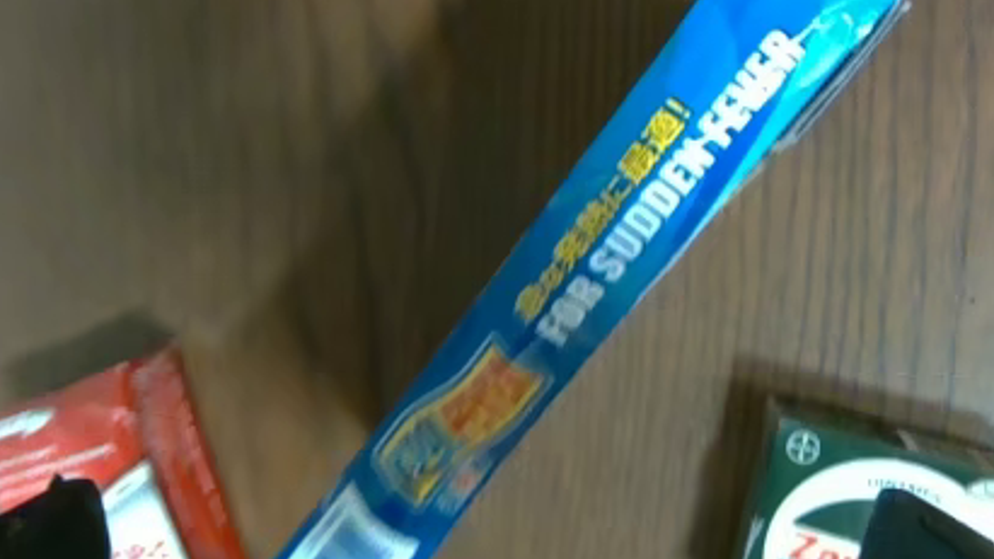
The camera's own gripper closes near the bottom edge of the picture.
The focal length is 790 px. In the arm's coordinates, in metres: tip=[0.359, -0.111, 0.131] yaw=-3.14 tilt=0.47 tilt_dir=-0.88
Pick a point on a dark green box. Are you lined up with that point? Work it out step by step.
Dark green box: pixel (838, 456)
Spot straight below the gripper: (634, 352)
Offset right in the picture ≈ 0.053 m
Offset up in the picture ≈ -0.019 m
Picture right, in the arm's axes = (cos(yaw), sin(yaw)) = (cos(-3.14), sin(-3.14)) = (-1.000, -0.002)
Picture up, in the arm's axes = (-sin(yaw), cos(yaw)) = (0.002, -1.000)
Move = offset right × picture right + offset up × picture up = 0.053 × (-1.000, -0.002) + (-0.019) × (0.002, -1.000) = (-0.053, 0.019) m
Target = tip + move = (0.359, -0.111) + (-0.053, 0.019) = (0.306, -0.092) m
Distance to move = √((-0.053)² + 0.019²) = 0.056 m
Lined up (within 0.02 m)? 0.056 ≥ 0.02, so no
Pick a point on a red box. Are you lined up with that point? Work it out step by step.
Red box: pixel (107, 431)
Spot straight below the gripper: (634, 352)
Offset right in the picture ≈ -0.158 m
Offset up in the picture ≈ -0.031 m
Picture right, in the arm's axes = (cos(yaw), sin(yaw)) = (cos(-3.14), sin(-3.14)) = (-1.000, -0.002)
Picture up, in the arm's axes = (-sin(yaw), cos(yaw)) = (0.002, -1.000)
Move = offset right × picture right + offset up × picture up = -0.158 × (-1.000, -0.002) + (-0.031) × (0.002, -1.000) = (0.158, 0.031) m
Target = tip + move = (0.359, -0.111) + (0.158, 0.031) = (0.517, -0.080) m
Distance to move = √(0.158² + 0.031²) = 0.161 m
Lined up (within 0.02 m)? 0.161 ≥ 0.02, so no
